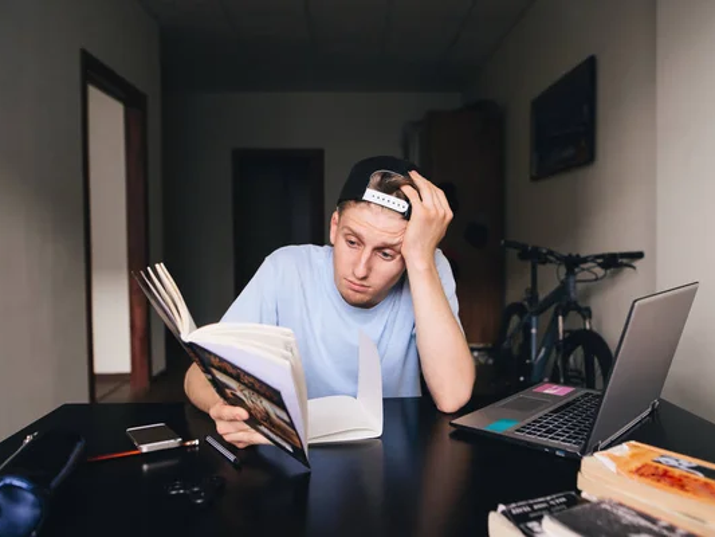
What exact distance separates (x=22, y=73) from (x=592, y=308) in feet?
9.28

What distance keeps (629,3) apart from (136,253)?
10.8 ft

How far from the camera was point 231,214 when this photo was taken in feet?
20.2

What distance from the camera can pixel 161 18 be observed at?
4.08m

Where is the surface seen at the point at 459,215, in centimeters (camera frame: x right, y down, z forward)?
(83, -43, 459)

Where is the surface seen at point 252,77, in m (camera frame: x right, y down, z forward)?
(-1.01, -1.85, 5.52)

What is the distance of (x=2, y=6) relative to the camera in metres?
2.28

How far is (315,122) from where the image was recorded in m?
6.15

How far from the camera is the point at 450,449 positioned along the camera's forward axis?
2.90 feet

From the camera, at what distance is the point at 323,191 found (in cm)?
616

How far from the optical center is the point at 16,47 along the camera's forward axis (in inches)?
93.7

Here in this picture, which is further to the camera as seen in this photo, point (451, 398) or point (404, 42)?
point (404, 42)

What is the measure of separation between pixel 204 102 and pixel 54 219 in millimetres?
3730

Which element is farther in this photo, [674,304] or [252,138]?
[252,138]

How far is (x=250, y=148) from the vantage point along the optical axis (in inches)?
242

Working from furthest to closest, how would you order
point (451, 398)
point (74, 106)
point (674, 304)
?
point (74, 106)
point (451, 398)
point (674, 304)

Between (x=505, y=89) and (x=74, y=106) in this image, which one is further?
(x=505, y=89)

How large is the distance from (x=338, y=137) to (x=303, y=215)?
1.40m

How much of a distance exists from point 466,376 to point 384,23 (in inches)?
142

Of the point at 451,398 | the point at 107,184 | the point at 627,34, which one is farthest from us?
the point at 107,184

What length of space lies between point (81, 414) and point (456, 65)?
4789 millimetres

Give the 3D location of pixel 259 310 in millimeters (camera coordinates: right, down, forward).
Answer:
(-226, 98, 1315)

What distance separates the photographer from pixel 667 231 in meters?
1.89
